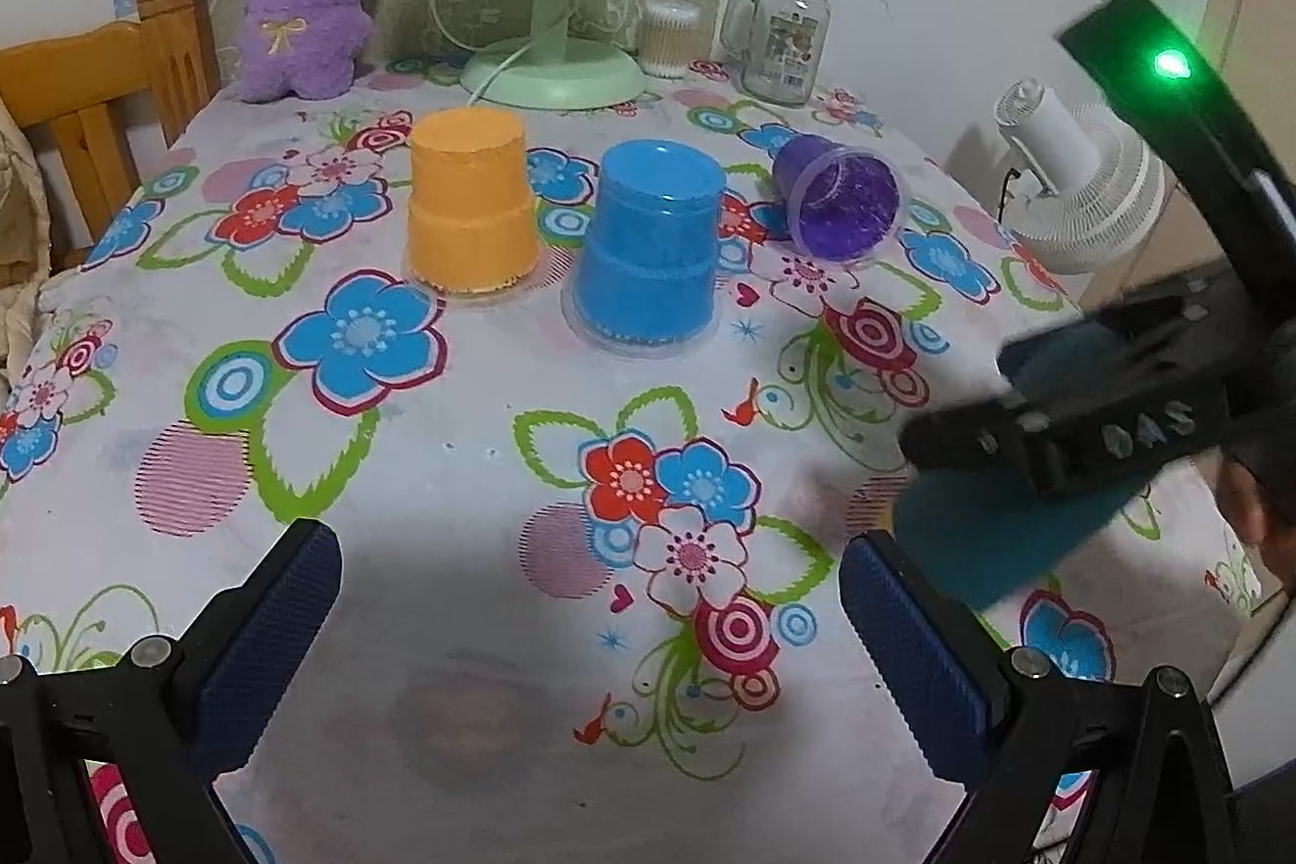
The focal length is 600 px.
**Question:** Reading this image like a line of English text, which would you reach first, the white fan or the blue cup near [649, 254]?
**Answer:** The blue cup

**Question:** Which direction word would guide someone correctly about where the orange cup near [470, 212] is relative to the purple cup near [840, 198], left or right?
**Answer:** Left

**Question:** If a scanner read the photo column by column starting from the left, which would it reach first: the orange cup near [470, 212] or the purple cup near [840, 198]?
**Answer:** The orange cup

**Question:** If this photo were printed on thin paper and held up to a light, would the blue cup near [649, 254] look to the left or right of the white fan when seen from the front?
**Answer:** Left

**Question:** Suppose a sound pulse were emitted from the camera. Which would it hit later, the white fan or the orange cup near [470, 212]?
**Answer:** The white fan

